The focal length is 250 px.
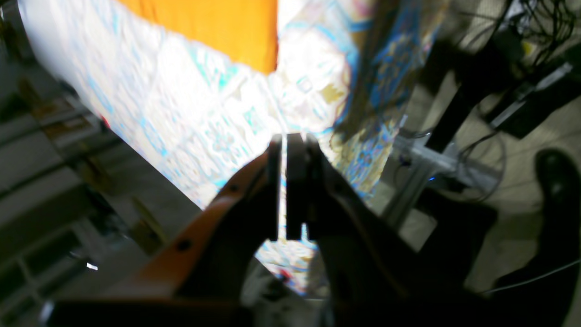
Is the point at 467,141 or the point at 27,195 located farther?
the point at 27,195

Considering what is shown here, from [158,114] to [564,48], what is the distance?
893 mm

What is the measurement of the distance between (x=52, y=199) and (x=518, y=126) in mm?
3197

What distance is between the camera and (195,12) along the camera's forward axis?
24.2 cm

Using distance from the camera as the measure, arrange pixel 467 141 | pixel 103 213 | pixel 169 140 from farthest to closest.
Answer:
pixel 103 213 > pixel 467 141 > pixel 169 140

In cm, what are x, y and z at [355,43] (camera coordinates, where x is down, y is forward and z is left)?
(-7.9, 16.7, -4.3)

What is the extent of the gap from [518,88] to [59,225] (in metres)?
3.19

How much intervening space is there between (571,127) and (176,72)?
92.9cm

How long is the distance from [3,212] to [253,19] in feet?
9.78

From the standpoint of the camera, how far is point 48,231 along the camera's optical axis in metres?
2.20

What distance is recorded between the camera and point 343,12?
0.15m

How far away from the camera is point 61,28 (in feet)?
1.98

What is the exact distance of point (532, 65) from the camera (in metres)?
0.61

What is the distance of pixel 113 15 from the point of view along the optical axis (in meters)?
0.37

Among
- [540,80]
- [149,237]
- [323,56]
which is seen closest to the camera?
[323,56]

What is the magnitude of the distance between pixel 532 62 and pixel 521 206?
452 mm

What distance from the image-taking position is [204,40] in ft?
0.84

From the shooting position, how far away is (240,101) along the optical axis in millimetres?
272

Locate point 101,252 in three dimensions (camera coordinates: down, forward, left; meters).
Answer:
(0.778, 2.196, 1.646)

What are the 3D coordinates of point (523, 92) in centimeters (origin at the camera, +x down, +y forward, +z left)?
(-18.7, 65.2, -61.5)

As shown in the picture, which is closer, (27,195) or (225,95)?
(225,95)

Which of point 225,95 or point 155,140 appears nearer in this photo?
point 225,95

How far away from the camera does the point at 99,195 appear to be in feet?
6.97
